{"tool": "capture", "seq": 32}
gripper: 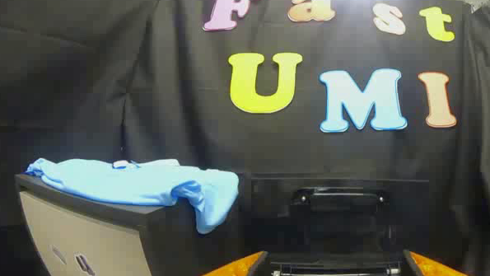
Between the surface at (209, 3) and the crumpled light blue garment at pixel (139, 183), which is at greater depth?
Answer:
the surface at (209, 3)
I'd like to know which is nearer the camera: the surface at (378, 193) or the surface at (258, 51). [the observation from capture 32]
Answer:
the surface at (378, 193)
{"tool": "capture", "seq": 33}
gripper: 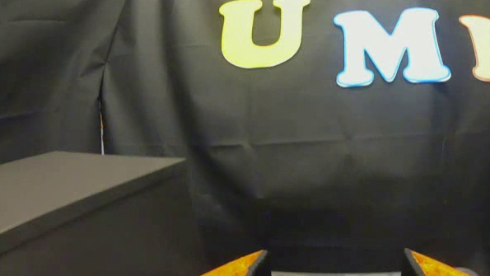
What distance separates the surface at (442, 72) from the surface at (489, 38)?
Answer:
28.9 cm
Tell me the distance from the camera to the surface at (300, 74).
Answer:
81.6 cm
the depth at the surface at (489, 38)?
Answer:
58.3 cm
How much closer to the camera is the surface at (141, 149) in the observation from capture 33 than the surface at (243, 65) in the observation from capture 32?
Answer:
23.1 cm
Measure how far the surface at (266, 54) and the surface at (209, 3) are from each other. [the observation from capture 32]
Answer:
50.5 cm
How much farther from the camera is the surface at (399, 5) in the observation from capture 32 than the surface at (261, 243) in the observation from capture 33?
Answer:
23.9 cm
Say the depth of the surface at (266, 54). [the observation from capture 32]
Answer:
118.5 cm
